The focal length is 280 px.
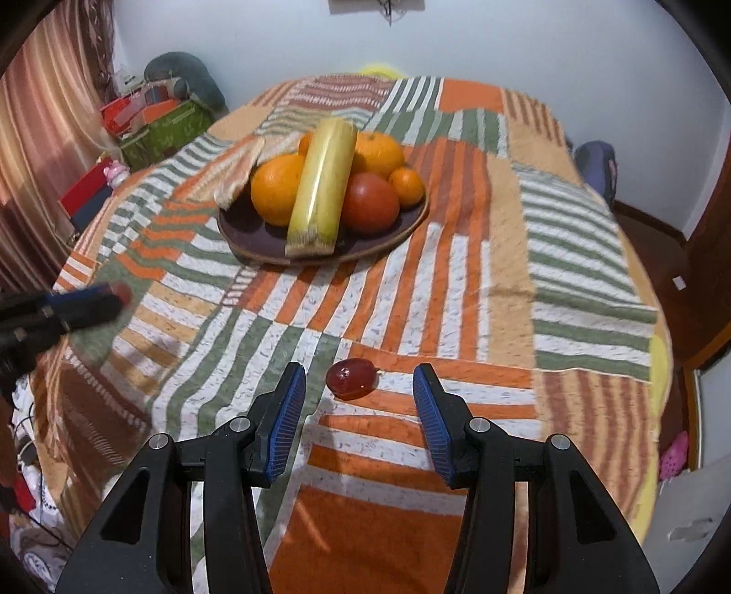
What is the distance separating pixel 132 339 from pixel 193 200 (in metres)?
0.189

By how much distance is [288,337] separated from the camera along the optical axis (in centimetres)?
17.1

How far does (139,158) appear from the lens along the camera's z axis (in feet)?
3.539

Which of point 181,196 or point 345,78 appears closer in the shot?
point 181,196

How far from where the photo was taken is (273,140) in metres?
0.372

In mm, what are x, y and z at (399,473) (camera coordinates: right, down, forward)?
(21, 86, 124)

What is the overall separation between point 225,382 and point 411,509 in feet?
0.417

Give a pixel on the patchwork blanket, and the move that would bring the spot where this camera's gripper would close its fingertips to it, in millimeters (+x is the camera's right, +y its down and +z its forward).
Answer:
[503,256], offset (111, -72, 66)

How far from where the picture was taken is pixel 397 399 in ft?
0.488

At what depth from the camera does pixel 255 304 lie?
0.614ft

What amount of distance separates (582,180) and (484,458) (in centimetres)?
42.9

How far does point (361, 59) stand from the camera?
0.922m

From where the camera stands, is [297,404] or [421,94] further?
[421,94]

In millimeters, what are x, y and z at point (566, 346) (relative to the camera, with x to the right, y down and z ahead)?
(141, 29, 150)

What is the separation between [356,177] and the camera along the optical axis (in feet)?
0.657

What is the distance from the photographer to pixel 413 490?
0.118 metres

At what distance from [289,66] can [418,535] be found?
1601 mm

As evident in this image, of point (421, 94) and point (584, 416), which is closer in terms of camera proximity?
point (584, 416)

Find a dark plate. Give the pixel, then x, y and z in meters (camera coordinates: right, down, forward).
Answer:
[256, 238], at (-0.083, -0.053, 0.220)
